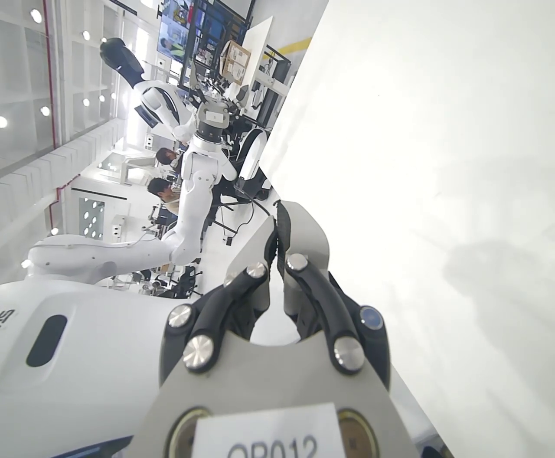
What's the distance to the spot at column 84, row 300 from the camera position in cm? 32.8
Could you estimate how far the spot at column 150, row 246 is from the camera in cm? 59.6
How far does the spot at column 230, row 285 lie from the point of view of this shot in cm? 7.8
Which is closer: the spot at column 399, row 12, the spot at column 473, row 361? spot at column 473, row 361
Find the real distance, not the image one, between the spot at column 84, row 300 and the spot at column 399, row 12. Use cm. 71.2
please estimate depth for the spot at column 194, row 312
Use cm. 7.2
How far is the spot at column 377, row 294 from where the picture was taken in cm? 25.6
